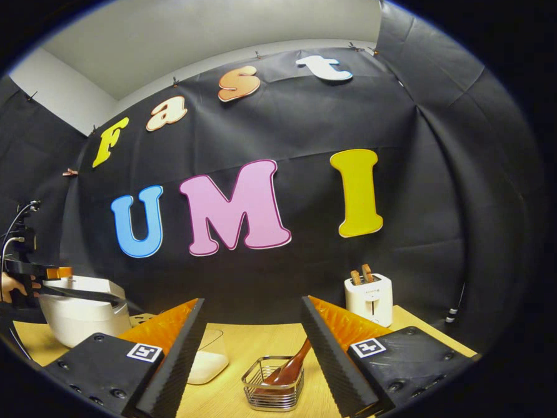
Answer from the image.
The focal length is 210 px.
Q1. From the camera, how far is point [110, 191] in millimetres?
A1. 707

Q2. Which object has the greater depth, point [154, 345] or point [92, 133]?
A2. point [92, 133]

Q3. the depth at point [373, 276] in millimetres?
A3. 582

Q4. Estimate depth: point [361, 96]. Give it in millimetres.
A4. 650

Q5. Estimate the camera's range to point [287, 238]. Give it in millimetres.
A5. 623

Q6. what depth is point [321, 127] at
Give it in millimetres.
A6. 655

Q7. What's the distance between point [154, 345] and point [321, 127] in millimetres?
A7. 750

